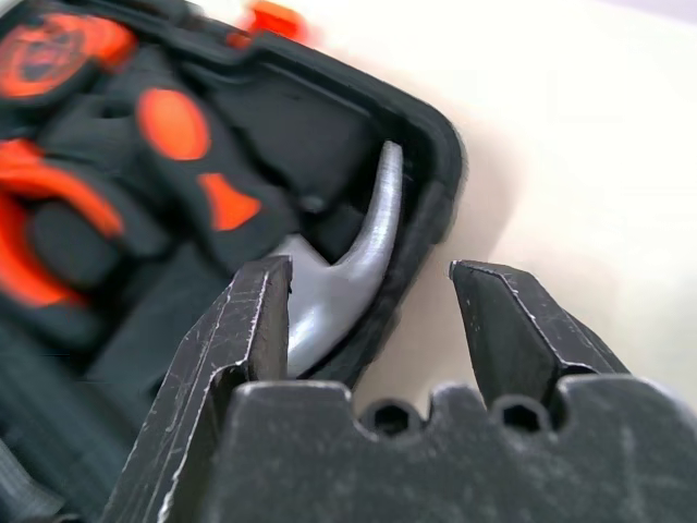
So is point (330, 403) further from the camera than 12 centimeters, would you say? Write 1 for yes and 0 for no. 0
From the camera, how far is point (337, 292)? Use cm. 12.5 centimeters
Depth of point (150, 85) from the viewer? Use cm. 16.4 centimeters
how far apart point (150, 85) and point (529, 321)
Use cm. 15.9 centimeters
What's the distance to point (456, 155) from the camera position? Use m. 0.136 meters
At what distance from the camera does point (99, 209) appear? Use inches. 5.8 inches
